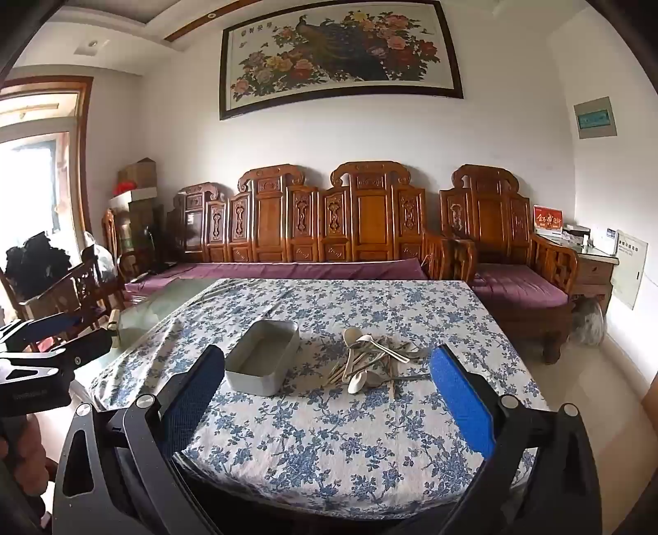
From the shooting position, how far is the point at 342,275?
1.388 meters

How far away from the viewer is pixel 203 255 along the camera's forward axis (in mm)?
1875

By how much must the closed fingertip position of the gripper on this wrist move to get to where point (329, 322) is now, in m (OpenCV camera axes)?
(0.005, 0.091, 0.588)

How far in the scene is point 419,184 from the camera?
152.5 centimetres

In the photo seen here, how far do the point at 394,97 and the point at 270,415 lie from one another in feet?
6.021

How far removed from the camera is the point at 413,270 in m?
1.356

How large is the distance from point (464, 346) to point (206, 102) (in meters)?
2.378

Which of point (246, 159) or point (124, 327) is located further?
point (246, 159)

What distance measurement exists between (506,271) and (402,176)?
0.879 metres

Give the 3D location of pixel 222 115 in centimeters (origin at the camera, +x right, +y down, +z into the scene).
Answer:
(-84.0, -129.1, 159.3)

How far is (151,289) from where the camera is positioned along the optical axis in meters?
1.386

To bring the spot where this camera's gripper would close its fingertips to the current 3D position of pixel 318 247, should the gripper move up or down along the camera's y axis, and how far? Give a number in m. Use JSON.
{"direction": "up", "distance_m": 0.236}

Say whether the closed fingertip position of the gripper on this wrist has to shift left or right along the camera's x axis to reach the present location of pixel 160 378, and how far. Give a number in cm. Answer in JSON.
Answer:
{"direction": "left", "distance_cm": 40.3}

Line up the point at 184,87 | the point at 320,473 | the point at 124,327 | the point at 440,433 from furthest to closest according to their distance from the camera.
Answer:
the point at 184,87 > the point at 124,327 > the point at 440,433 > the point at 320,473

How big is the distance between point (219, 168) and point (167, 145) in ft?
2.366

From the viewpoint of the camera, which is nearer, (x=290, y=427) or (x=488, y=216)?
(x=290, y=427)

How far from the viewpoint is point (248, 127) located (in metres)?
1.614

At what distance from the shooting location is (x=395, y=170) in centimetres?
148.5

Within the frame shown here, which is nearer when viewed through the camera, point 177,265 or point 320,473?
point 320,473

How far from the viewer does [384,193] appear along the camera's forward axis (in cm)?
153.4

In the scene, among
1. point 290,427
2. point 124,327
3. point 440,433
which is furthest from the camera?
point 124,327

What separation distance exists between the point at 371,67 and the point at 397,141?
1.960ft

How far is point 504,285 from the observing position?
1015mm

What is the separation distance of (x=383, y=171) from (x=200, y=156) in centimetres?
148.7

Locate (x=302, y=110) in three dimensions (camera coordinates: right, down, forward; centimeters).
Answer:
(-18.1, -118.7, 150.8)

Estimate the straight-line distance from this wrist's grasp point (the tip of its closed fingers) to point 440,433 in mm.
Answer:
354

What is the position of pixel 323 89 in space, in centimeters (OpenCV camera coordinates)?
(-3.2, -130.7, 140.8)
